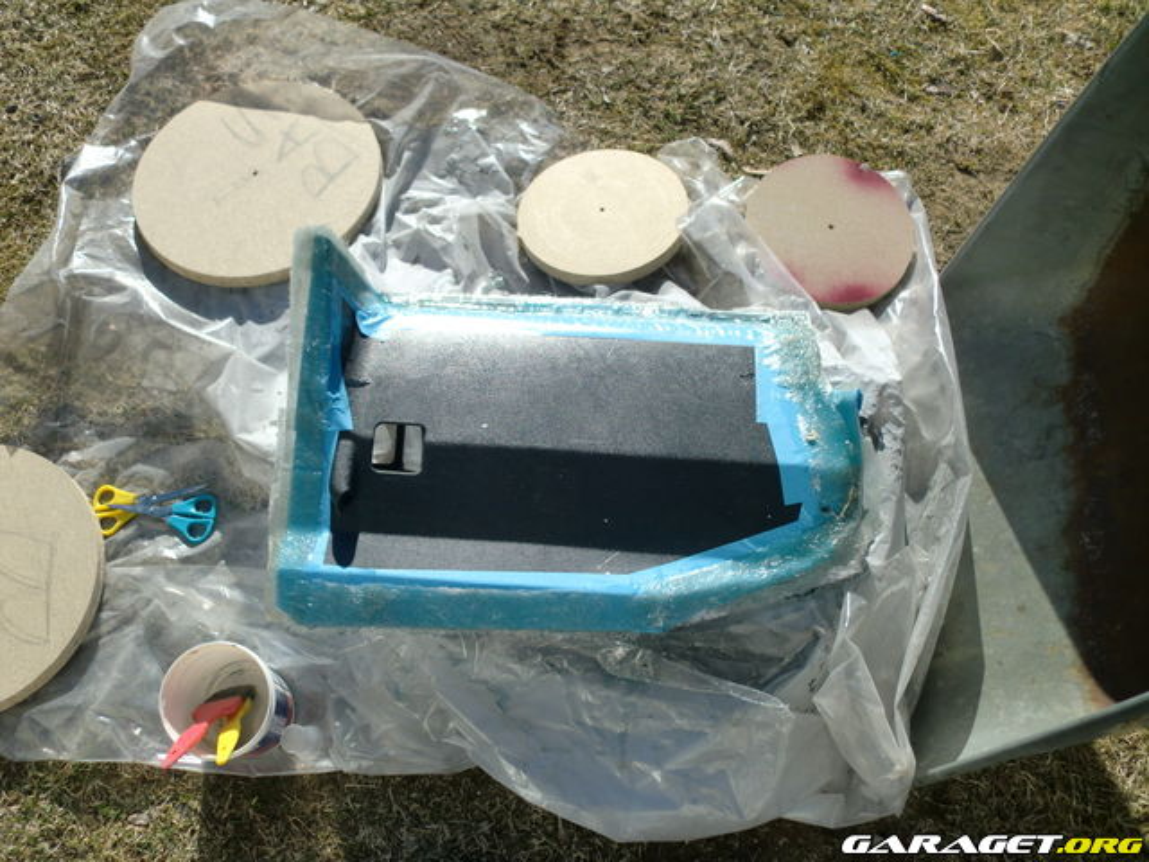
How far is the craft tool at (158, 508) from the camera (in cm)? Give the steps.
Opposite edges: (93, 511), (216, 511)
Physical span parallel to the image plane ≈ 14.3 cm
Span in the image = 216 − 93 = 123 px
Focal length ≈ 1160 px
Distance from the camera = focal length × physical span ÷ span in the image = 1160 × 14.3 ÷ 123 = 134.9 cm
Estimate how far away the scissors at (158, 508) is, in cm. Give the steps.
Opposite edges: (92, 510), (215, 510)
Physical span parallel to the image plane ≈ 14.2 cm
Span in the image = 215 − 92 = 123 px
Distance from the camera = focal length × physical span ÷ span in the image = 1160 × 14.2 ÷ 123 = 133.9 cm
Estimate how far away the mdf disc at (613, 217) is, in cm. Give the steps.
Opposite edges: (515, 215), (687, 215)
Physical span parallel to the image plane ≈ 22.2 cm
Span in the image = 687 − 515 = 172 px
Distance from the camera = focal length × physical span ÷ span in the image = 1160 × 22.2 ÷ 172 = 149.7 cm
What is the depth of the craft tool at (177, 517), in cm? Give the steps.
Opposite edges: (106, 510), (217, 501)
Physical span parallel to the image plane ≈ 12.8 cm
Span in the image = √((217 − 106)² + (510 − 501)²) = 111 px
Distance from the camera = focal length × physical span ÷ span in the image = 1160 × 12.8 ÷ 111 = 133.8 cm
